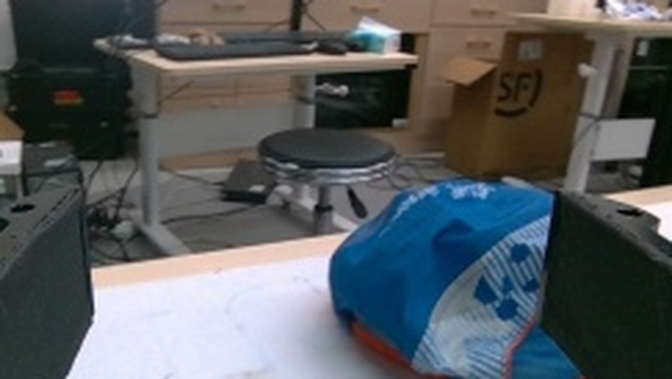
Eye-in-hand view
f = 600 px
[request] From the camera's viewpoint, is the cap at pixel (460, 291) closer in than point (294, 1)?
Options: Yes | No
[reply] Yes
